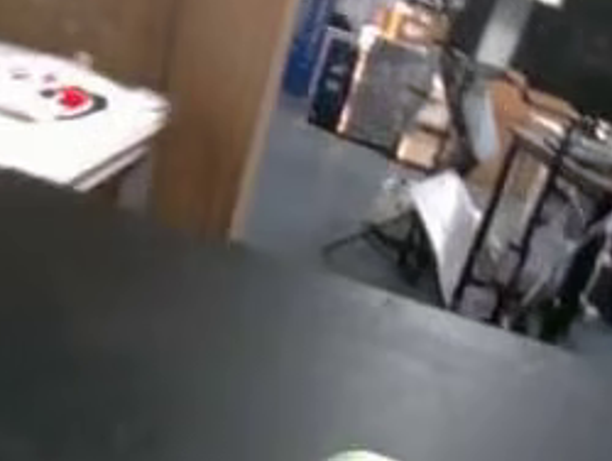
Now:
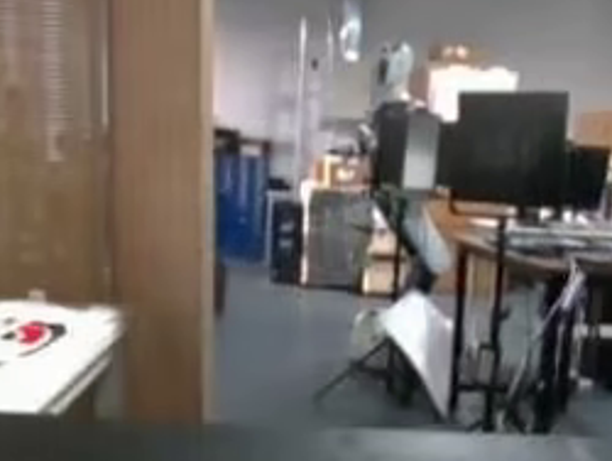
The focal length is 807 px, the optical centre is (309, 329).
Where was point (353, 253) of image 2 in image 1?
[402, 115]
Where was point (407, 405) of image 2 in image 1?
[414, 283]
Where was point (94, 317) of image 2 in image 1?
[138, 100]
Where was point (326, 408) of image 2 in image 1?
[336, 263]
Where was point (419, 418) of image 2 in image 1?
[421, 298]
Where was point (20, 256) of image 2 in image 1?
[70, 13]
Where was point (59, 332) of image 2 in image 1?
[101, 105]
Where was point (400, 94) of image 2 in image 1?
out of view
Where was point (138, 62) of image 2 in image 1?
out of view
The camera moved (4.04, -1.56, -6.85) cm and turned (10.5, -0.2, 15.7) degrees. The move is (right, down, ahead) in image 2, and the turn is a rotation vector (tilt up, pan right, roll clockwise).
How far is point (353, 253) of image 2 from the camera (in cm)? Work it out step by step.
Match in image 1: (402, 115)
Lens distortion: small
With the camera's turn undone = (402, 115) rotated by (-10.5, 0.2, -15.7) degrees = (362, 249)
Shift in x = 362 - 353 = 9 px, too small to triangulate
Estimated depth ~ 641.6 cm
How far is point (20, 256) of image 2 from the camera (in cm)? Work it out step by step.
Match in image 1: (70, 13)
Lens distortion: small
With the camera's turn undone = (70, 13) rotated by (-10.5, 0.2, -15.7) degrees = (30, 243)
Shift in y = 243 - 256 = -13 px
Pixels from centre = 243 - 329 = -86 px
Depth = (focal length * move down - pixels from centre * move ahead) / shift = (807 * (-1.56) - (-86) * (-6.85)) / (-13) = (-1258.92 - 589.1) / (-13) = -1848.02 / (-13) = 142.2 cm
